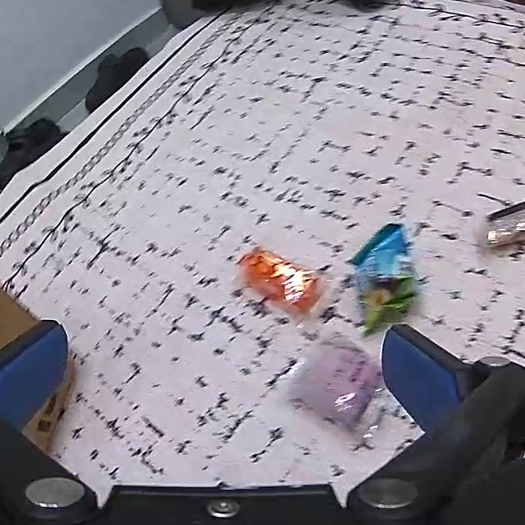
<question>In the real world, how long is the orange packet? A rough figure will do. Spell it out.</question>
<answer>six centimetres</answer>
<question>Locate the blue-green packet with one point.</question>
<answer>386,274</answer>
